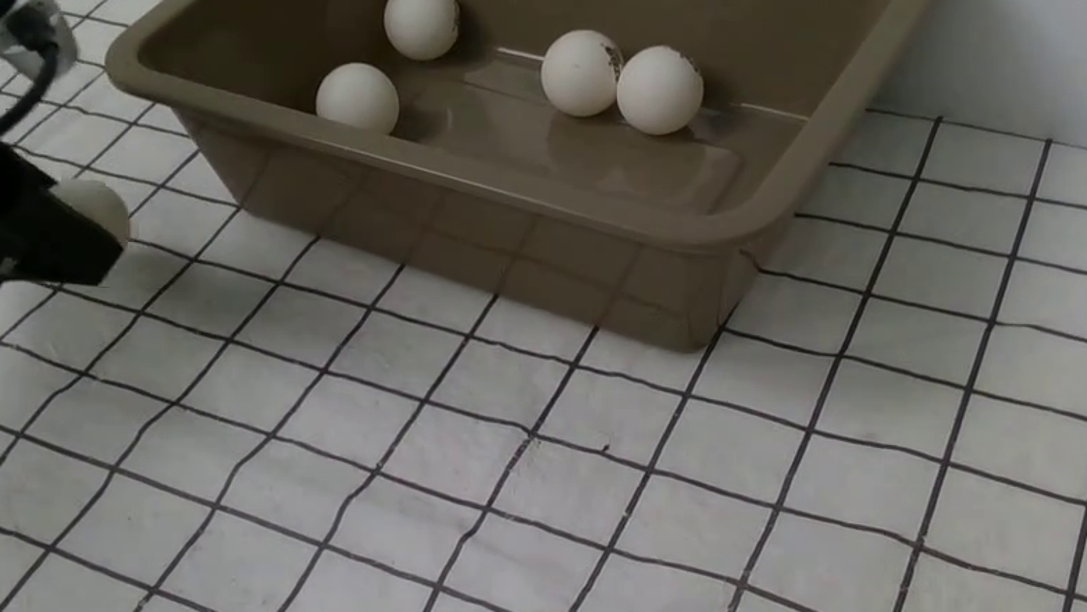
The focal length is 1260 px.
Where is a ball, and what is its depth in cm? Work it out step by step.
Position in the image: (658, 84)
Endpoints: (628, 122), (689, 61)
Apparent size = sqrt((689 - 628)**2 + (122 - 61)**2) = 86 px
True size ~ 3.9 cm
Distance from the camera = focal length * true size / apparent size = 1260 * 3.9 / 86 = 57.1 cm
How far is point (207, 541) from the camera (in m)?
0.478
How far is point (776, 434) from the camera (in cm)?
48.1
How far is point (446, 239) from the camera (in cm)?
53.0
